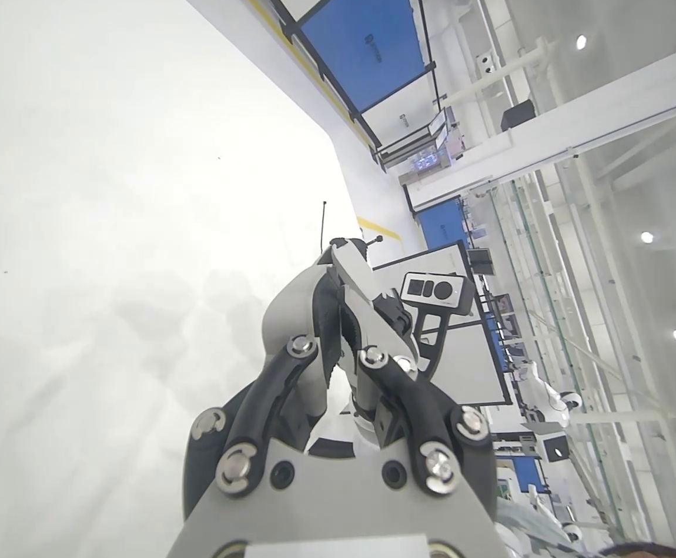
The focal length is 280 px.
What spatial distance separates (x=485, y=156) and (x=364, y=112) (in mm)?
1749

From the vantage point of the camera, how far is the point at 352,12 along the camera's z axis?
6.382 ft

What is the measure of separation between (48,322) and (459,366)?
1.185 metres

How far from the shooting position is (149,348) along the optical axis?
19.7 centimetres

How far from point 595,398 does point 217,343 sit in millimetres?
6112

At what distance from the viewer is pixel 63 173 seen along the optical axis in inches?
7.19

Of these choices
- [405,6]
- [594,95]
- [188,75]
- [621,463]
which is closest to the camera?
[188,75]

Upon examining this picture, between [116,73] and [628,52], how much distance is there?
15.840 ft

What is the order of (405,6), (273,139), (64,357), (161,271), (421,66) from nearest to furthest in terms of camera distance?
(64,357)
(161,271)
(273,139)
(405,6)
(421,66)

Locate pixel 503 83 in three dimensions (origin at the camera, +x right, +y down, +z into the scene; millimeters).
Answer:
(2383, -2817, 3831)

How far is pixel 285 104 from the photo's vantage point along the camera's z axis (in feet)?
1.666

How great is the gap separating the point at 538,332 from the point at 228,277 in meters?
5.457

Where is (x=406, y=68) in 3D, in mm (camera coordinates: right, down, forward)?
(625, -1920, 2444)

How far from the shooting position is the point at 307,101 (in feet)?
6.575

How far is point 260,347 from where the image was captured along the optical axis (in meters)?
0.289

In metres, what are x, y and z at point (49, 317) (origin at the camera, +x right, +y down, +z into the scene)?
(-0.173, 0.023, 0.156)

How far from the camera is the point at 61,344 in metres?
0.157

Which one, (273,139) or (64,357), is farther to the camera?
(273,139)

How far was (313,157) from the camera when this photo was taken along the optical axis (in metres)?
0.552

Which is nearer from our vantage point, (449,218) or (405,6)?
(405,6)

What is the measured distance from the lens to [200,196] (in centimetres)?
28.0

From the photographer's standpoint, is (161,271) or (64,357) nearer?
(64,357)

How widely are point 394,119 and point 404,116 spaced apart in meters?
0.106
